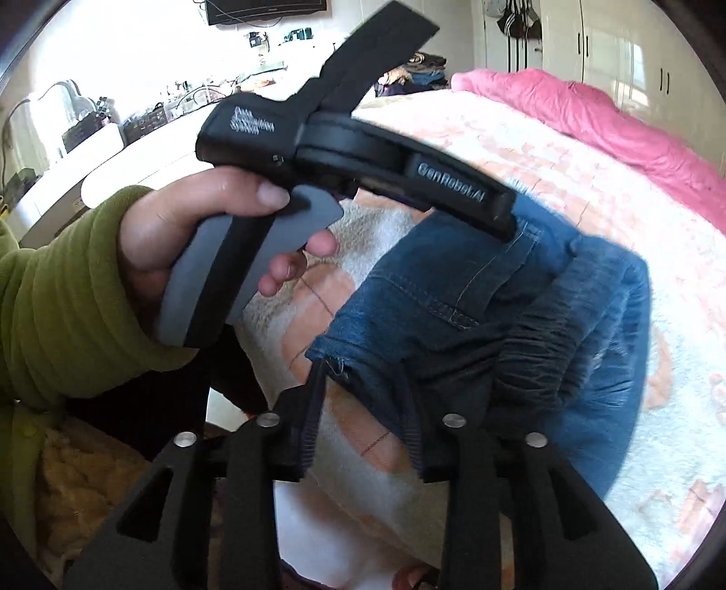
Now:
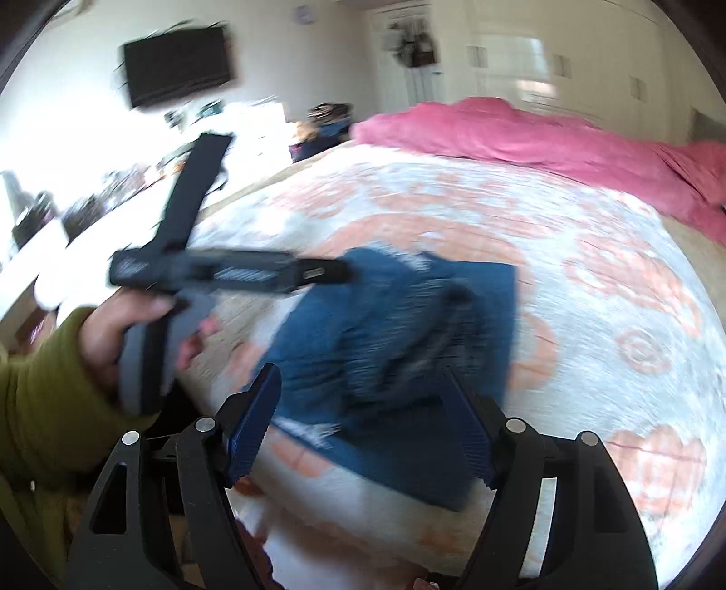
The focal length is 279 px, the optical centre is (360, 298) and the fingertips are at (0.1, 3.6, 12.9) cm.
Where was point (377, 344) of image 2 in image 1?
[553, 320]
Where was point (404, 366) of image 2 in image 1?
[581, 360]
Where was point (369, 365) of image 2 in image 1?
[547, 353]
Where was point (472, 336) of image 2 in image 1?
[628, 332]
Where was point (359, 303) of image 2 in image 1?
[511, 254]
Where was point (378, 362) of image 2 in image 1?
[559, 351]
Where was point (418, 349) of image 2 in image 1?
[594, 337]
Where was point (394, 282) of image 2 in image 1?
[546, 235]
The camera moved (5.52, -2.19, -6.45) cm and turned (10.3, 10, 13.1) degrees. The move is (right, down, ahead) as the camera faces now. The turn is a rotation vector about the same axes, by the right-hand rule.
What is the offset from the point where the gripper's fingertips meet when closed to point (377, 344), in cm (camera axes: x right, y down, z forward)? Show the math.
Same point in image 1: (553, 320)
Lens distortion: too large to triangulate
Depth ≈ 17.0 cm
Right of the camera = (x - centre x) · depth / focal length = (377 - 360) · 17.0 / 279 = 1.0 cm
Down from the camera = (y - centre y) · depth / focal length = (344 - 298) · 17.0 / 279 = 2.8 cm
Offset = (right, down, depth) - fingertips = (1.0, 2.8, 17.0) - (0.1, 3.6, 12.9) = (0.9, -0.8, 4.1) cm
Between the fingers? no
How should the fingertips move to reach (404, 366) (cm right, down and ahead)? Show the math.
Same point in image 1: (581, 360)
Lens distortion: too large to triangulate
Depth ≈ 16.4 cm
Right of the camera = (x - centre x) · depth / focal length = (404 - 360) · 16.4 / 279 = 2.6 cm
Down from the camera = (y - centre y) · depth / focal length = (366 - 298) · 16.4 / 279 = 4.0 cm
Offset = (right, down, depth) - fingertips = (2.6, 4.0, 16.4) - (0.1, 3.6, 12.9) = (2.5, 0.4, 3.5) cm
Between the fingers? no
